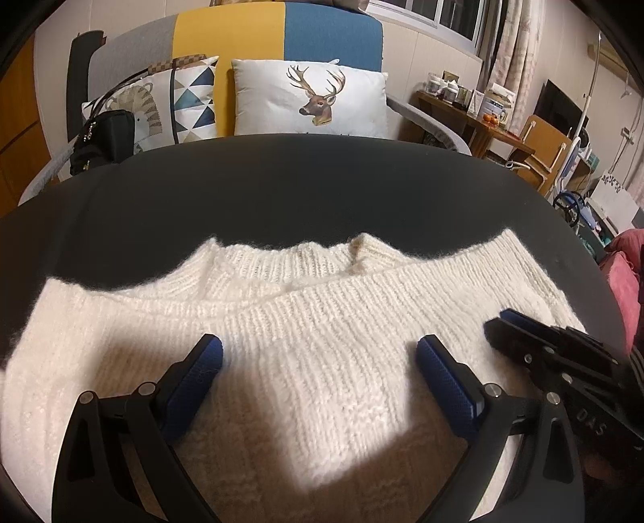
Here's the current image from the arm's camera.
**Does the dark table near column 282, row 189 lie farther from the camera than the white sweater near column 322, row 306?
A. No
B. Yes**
B. Yes

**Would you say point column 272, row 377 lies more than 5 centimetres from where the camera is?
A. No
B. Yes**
B. Yes

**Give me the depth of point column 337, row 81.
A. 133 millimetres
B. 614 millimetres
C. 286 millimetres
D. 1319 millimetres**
B. 614 millimetres

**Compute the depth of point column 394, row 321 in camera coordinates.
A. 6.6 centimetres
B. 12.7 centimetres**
B. 12.7 centimetres

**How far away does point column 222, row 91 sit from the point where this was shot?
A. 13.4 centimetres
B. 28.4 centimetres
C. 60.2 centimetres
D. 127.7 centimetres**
C. 60.2 centimetres

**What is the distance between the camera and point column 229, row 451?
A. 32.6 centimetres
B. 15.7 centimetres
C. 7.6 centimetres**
C. 7.6 centimetres

